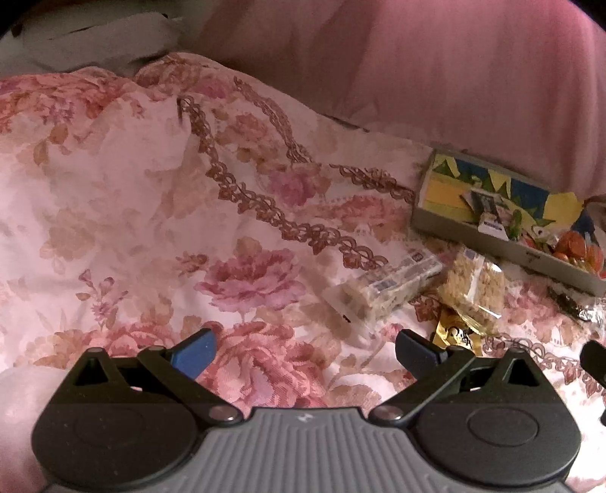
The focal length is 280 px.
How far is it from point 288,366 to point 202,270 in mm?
163

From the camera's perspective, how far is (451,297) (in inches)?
9.97

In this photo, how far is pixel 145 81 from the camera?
491 mm

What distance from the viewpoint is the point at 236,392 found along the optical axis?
20.0cm

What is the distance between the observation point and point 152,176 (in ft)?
1.118

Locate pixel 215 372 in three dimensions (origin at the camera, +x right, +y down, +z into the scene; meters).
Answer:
(-0.077, 0.091, 0.214)

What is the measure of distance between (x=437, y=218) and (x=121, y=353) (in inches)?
15.95

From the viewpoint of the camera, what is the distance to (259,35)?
0.629 m

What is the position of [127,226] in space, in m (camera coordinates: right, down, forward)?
(-0.238, -0.048, 0.315)

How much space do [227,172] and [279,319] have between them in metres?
0.285

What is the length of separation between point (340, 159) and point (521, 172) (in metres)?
0.433

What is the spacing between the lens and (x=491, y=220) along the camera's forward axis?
320 mm

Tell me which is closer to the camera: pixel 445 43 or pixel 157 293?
pixel 157 293

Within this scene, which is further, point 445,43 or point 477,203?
point 445,43

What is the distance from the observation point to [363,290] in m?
0.248

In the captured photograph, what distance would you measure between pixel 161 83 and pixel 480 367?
72.0cm

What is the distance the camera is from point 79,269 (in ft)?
0.862

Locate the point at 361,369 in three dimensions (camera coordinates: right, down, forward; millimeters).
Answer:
(44, 85, 212)

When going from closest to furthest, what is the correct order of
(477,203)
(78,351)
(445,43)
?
(78,351) → (477,203) → (445,43)

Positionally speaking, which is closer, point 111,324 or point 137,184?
point 111,324

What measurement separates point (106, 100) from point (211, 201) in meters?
0.264

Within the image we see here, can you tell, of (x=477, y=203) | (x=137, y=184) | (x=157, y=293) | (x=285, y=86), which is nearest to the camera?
(x=157, y=293)

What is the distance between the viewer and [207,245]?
1.157ft
